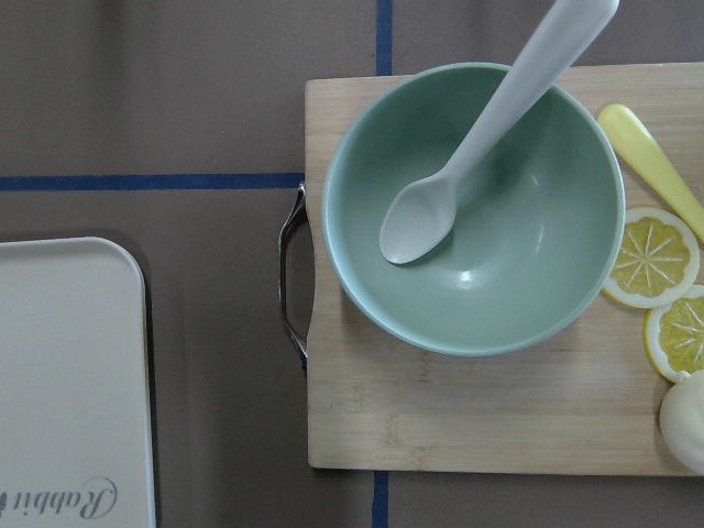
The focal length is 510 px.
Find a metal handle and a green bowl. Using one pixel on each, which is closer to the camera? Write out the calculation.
Metal handle: at (297, 217), depth ≈ 32.8 cm
Green bowl: at (529, 252), depth ≈ 27.0 cm
Comparison: 27.0 < 32.8
Answer: green bowl
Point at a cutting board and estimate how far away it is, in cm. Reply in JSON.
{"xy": [565, 406], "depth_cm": 29.9}
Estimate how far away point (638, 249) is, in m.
0.29
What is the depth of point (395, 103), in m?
0.25
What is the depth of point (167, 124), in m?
0.34
